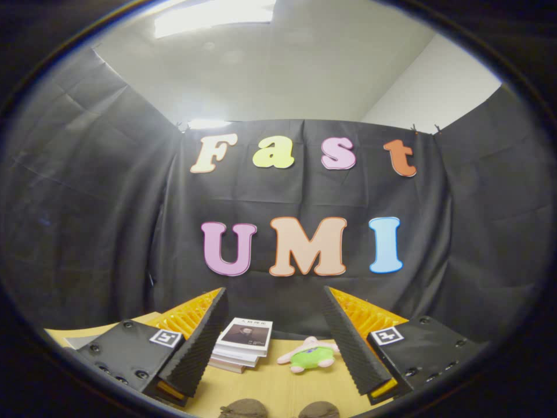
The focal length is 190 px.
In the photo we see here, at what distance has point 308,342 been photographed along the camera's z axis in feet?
1.664

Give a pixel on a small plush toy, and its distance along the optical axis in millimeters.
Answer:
(310, 356), 396 millimeters

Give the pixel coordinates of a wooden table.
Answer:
(275, 386)

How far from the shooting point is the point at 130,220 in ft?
2.677

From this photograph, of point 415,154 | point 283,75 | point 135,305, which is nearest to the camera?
point 135,305

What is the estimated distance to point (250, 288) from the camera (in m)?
0.848

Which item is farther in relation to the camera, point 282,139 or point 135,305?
point 282,139

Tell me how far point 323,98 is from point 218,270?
95.68 inches

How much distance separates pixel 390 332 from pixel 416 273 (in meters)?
0.959

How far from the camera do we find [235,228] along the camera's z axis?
0.960 m

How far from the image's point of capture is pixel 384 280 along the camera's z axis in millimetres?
740

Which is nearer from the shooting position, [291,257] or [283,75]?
[291,257]

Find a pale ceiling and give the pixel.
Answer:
(264, 69)

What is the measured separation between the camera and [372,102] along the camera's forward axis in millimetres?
1926

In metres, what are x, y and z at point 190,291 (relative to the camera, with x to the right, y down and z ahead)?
(-0.483, 0.513, 0.871)

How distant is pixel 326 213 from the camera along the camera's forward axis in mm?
905

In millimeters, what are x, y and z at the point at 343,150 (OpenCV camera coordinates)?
(376, -398, 1022)

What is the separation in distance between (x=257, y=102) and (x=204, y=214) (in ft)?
6.255

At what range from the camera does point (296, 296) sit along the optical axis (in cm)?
79.7

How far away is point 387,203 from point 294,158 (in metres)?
0.579

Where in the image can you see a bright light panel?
[214, 16]
